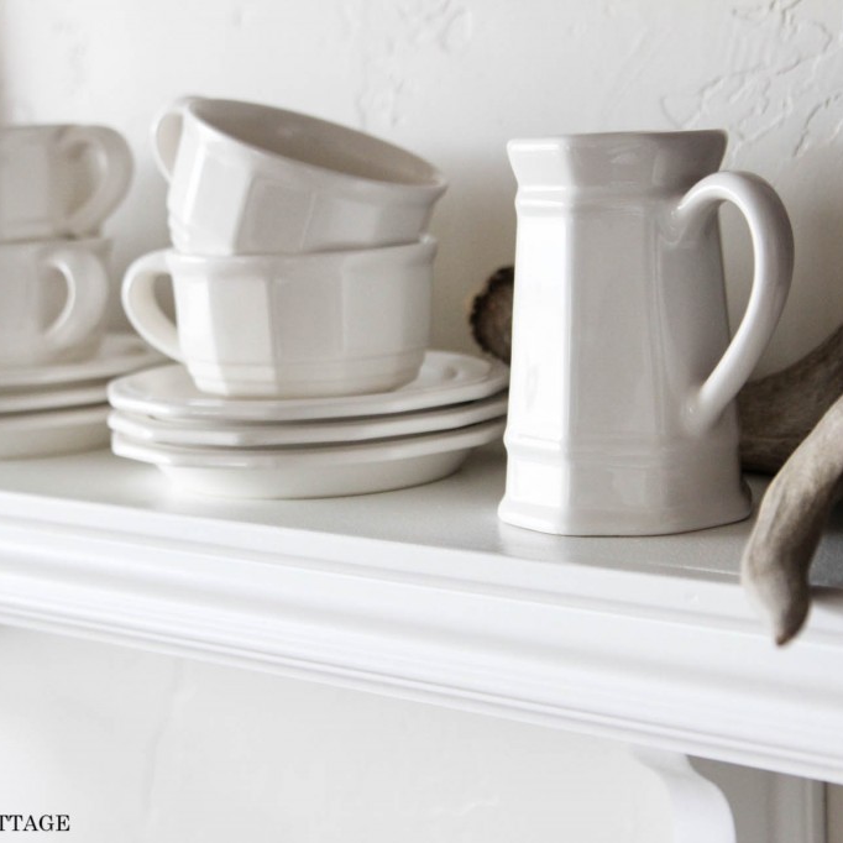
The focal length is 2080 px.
How far is the antler at 827,478 from me, looking through this camera? Round it. -> 70 cm
From the white plate at 409,397, how far is the stack of plate at 310,430? Round it. -> 4 cm
Please tell me how long the white plate at 409,397 is. Round it. -> 17 cm
Could you tell me how long the white teacup at 289,318 is in the real world? Round it. -> 13 cm
Tell me how long the white ceramic pitcher is, end to end. Round it. -> 15 cm
